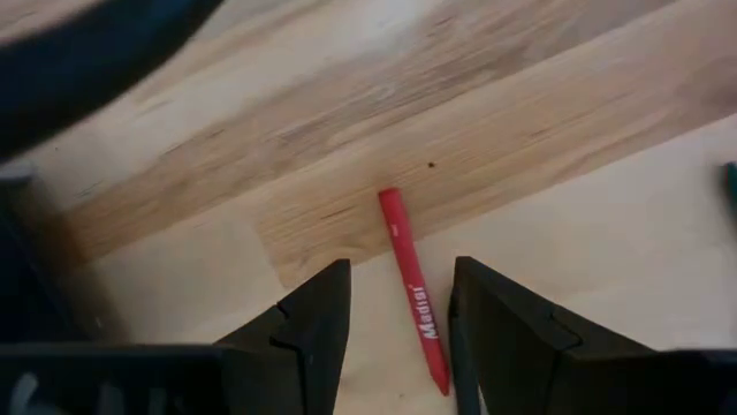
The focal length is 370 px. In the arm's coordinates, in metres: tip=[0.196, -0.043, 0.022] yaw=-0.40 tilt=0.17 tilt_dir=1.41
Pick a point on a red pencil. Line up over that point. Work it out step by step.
Red pencil: at (413, 292)
Where the gripper would land: (401, 245)
Gap right in the picture ≈ 0.006 m
Gap up in the picture ≈ -0.018 m
Picture right, in the arm's axes = (cos(yaw), sin(yaw)) = (cos(-0.40), sin(-0.40)) = (0.921, -0.389)
Picture up, in the arm's axes = (-sin(yaw), cos(yaw)) = (0.389, 0.921)
Move = gap right × picture right + gap up × picture up = 0.006 × (0.921, -0.389) + (-0.018) × (0.389, 0.921) = (-0.001, -0.019) m
Goal = tip + move = (0.196, -0.043) + (-0.001, -0.019) = (0.195, -0.062) m
Distance to move = √((-0.001)² + (-0.019)²) = 0.019 m
Lined up before the move (within 0.02 m)? 0.019 < 0.02, so yes
